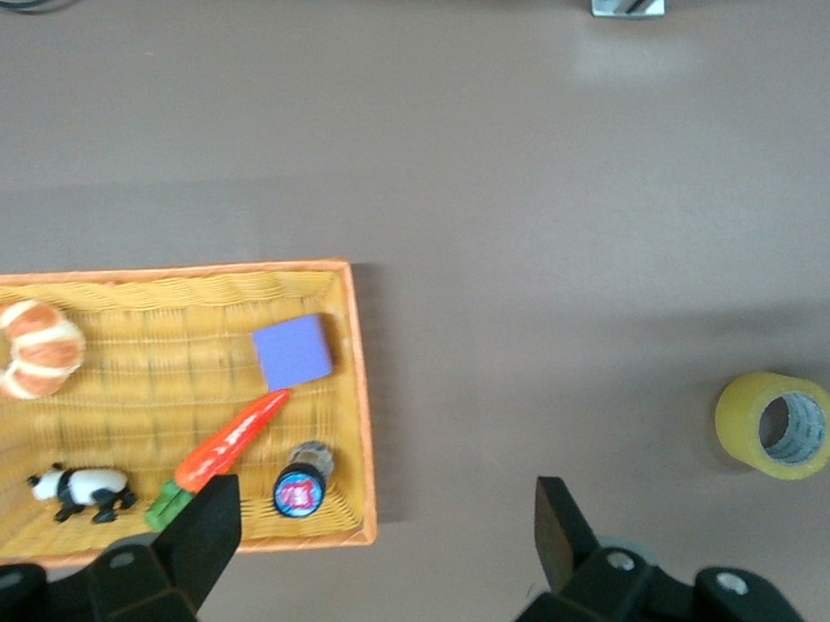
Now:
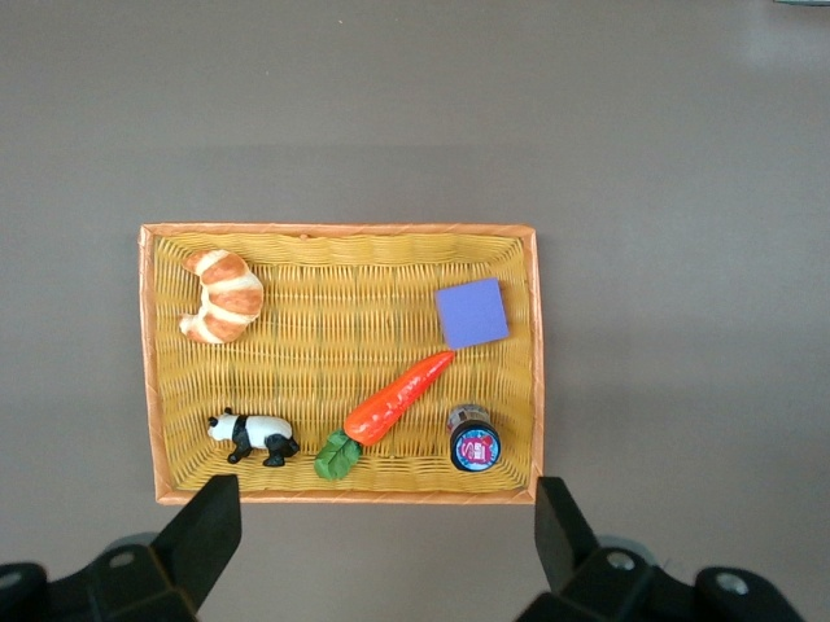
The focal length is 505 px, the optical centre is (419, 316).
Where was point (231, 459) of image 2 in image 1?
[58, 518]
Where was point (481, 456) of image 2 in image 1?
[303, 501]
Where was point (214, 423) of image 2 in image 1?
[36, 481]
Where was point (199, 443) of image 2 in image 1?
[22, 504]
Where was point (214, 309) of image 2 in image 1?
[23, 363]
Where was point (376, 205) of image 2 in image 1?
[202, 242]
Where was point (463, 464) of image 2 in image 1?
[284, 511]
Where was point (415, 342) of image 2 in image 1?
[251, 381]
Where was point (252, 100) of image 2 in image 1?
[62, 140]
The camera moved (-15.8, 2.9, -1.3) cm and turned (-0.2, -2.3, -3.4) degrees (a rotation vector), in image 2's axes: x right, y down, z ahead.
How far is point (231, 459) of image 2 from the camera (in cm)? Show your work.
In image 1: (58, 518)
Lens distortion: small
Without the rotation = (58, 518) rotated by (0.2, 2.3, 3.4) degrees = (77, 490)
Parallax in x = 77 - 231 = -154 px
Pixels from centre = 77 - 419 = -342 px
Depth = (focal length * move right - pixels from centre * move ahead) / parallax = (505 * (-15.8) - (-342) * (-1.3)) / (-154) = (-7979 - 444.6) / (-154) = -8423.6 / (-154) = 54.7 cm
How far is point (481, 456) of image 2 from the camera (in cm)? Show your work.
In image 1: (303, 501)
Lens distortion: small
Without the rotation = (303, 501) rotated by (0.2, 2.3, 3.4) degrees = (314, 491)
Parallax in x = 314 - 481 = -167 px
Pixels from centre = 314 - 419 = -105 px
Depth = (focal length * move right - pixels from centre * move ahead) / parallax = (505 * (-15.8) - (-105) * (-1.3)) / (-167) = (-7979 - 136.5) / (-167) = -8115.5 / (-167) = 48.6 cm
